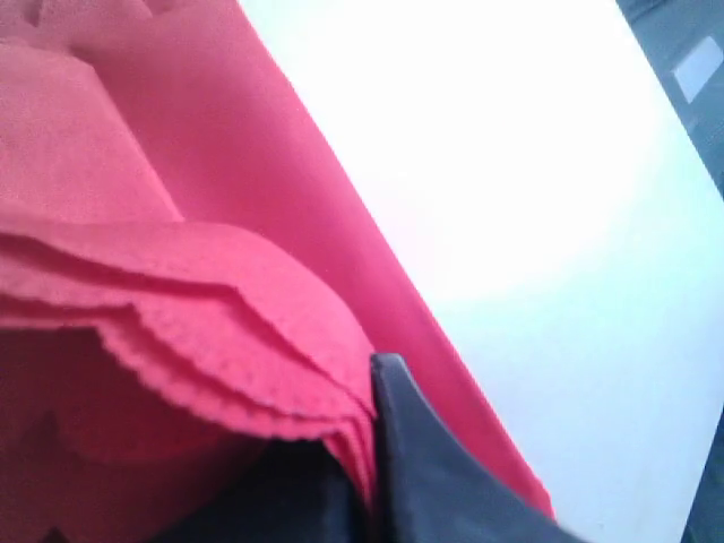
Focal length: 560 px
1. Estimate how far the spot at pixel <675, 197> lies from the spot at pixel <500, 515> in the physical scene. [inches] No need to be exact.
~20in
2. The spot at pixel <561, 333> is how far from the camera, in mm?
~345mm
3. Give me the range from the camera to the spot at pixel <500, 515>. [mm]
~64mm
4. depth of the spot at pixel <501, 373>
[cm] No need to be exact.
~30cm
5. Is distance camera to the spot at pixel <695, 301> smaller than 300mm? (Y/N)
N
